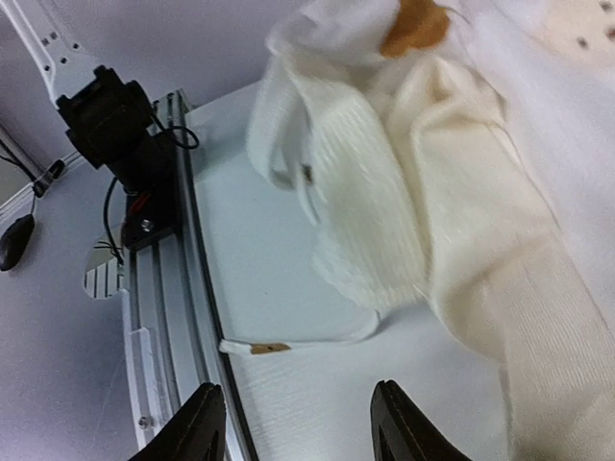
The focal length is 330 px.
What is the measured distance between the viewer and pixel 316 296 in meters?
0.26

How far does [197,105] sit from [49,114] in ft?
0.90

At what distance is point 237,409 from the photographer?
0.22 metres

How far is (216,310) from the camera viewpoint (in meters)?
0.27

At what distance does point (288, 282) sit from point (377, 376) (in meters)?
0.11

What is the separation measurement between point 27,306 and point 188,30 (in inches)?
18.13

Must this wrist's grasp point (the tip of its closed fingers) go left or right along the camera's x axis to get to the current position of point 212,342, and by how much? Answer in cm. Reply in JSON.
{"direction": "left", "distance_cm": 7.0}

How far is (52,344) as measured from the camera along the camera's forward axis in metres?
0.28

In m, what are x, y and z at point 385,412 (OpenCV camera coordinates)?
(0.024, 0.051, 0.081)

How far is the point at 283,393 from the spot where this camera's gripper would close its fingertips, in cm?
14.4

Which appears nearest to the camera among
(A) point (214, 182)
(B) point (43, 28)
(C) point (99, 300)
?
(B) point (43, 28)

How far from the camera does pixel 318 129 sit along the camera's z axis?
8.9 cm

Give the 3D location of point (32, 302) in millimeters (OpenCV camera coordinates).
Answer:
(-357, 94, 332)

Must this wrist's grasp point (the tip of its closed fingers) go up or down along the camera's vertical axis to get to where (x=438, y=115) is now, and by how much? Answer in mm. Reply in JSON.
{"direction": "up", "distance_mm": 86}

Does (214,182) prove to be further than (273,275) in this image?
Yes

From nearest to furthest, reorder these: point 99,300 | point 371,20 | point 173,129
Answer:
point 371,20
point 99,300
point 173,129

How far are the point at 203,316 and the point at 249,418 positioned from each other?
0.09m

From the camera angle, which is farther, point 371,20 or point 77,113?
point 77,113

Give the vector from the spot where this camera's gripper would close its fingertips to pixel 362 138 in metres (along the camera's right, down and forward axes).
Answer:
(0.018, -0.077, -0.007)

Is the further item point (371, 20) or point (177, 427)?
point (371, 20)

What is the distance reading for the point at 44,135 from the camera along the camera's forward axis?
18.04 inches

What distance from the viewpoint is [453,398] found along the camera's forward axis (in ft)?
0.62

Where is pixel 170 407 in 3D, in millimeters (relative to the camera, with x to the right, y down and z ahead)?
(-102, 138, 220)

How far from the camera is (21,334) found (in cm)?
30.5

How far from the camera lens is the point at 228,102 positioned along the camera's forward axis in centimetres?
48.0

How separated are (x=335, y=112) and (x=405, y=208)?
33mm

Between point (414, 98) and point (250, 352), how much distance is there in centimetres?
21.8
